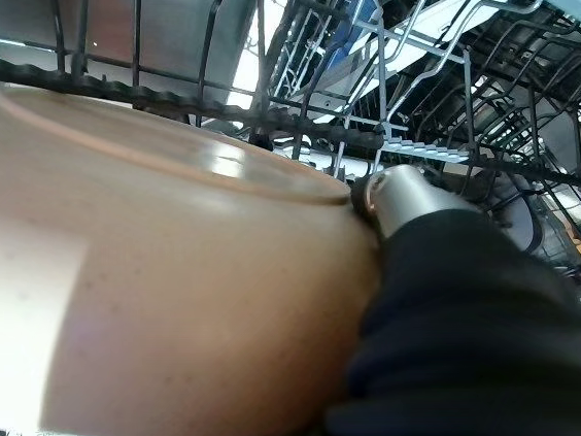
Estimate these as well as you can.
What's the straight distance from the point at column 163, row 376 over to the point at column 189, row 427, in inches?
0.4 in

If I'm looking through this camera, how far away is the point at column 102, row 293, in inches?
2.2 in

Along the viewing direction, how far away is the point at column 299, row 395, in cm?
6.5 cm

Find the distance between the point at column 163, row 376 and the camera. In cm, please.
5.8 cm

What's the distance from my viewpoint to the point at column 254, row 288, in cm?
6.5 cm

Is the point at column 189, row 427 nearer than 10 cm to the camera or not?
yes

